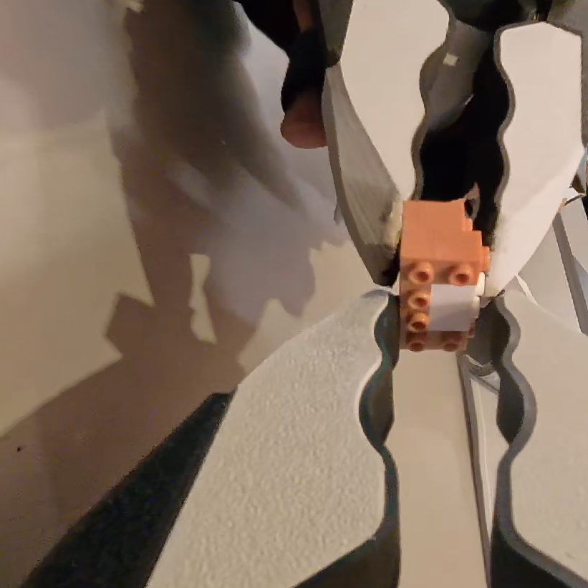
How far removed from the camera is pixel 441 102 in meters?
0.194

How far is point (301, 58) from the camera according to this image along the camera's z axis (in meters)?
0.190

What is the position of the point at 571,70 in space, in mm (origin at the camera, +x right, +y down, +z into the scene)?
(82, -66, 158)

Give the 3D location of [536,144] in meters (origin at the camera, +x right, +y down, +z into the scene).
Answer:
(0.066, -0.040, 0.146)

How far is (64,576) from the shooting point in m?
0.073

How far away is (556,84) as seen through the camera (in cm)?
15.5

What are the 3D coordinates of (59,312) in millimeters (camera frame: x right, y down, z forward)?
(-55, 6, 170)

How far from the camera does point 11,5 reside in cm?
21.1

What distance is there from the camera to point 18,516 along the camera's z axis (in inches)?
5.53

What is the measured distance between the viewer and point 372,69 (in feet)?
0.494

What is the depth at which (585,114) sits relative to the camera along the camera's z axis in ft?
0.501

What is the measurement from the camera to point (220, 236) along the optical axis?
226mm
